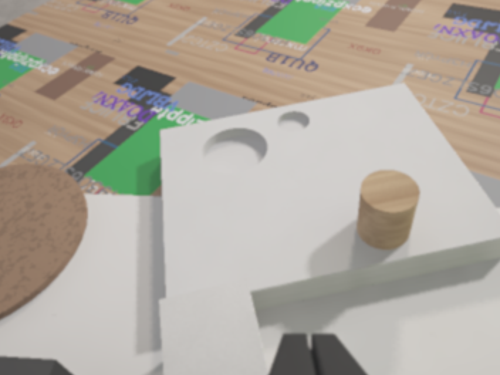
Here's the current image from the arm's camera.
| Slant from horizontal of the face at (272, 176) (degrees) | 0 degrees |
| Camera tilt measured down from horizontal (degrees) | 47 degrees |
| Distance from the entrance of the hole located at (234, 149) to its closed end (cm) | 0.6 cm |
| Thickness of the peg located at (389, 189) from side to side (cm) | 2.2 cm |
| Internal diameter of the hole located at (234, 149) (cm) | 3.5 cm |
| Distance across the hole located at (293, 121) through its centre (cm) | 1.8 cm |
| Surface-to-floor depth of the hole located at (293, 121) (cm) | 0.4 cm |
